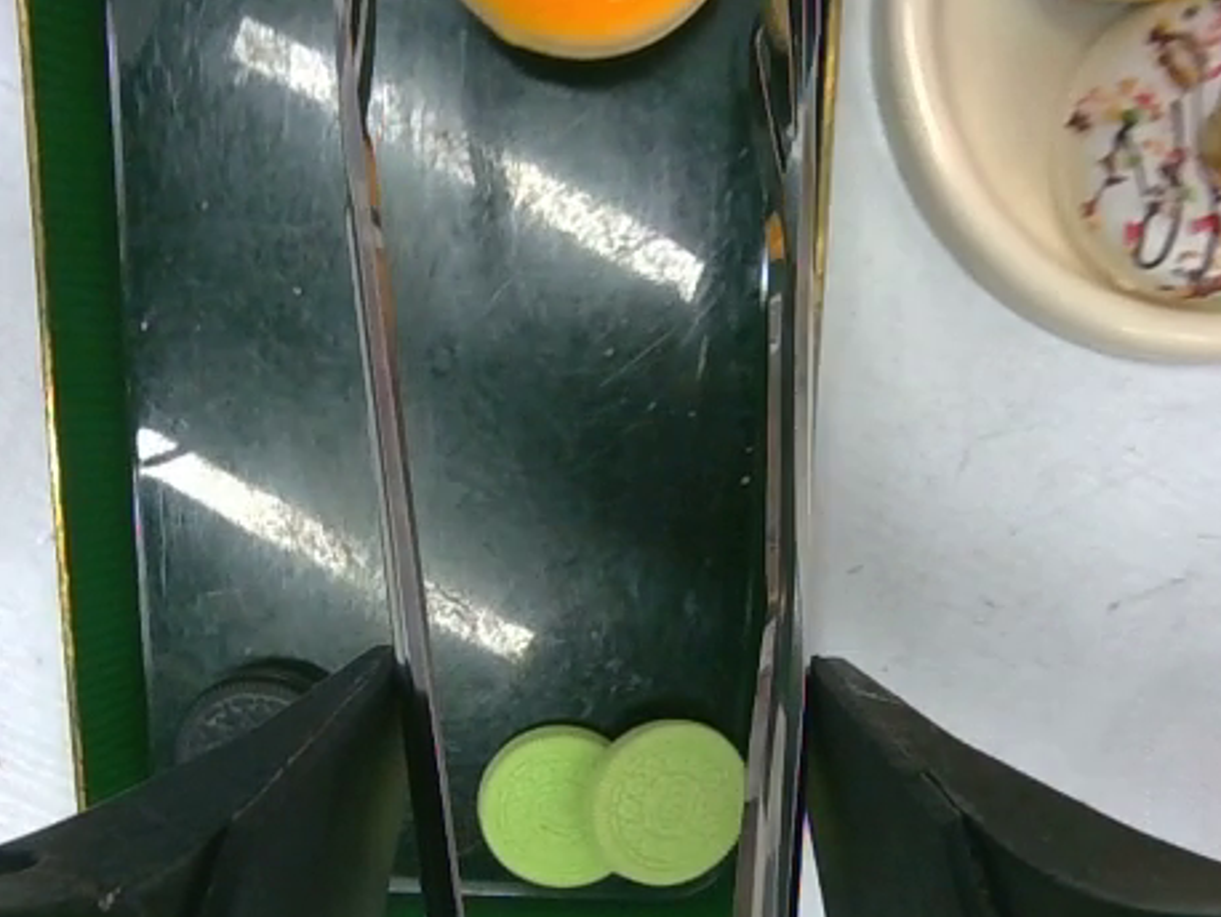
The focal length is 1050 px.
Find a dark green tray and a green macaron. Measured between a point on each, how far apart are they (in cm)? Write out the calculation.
Dark green tray: pixel (569, 206), depth ≈ 25.7 cm
Green macaron: pixel (670, 785), depth ≈ 27.0 cm
Gap in the image plane ≈ 14.7 cm
Depth gap = 27.0 - 25.7 = 1.3 cm
Total distance = √(gap in the image plane² + depth gap²) = √(14.7² + 1.3²) = 14.8 cm
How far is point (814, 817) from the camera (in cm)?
13.9
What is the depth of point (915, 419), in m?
0.269
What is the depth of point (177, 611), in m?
0.277
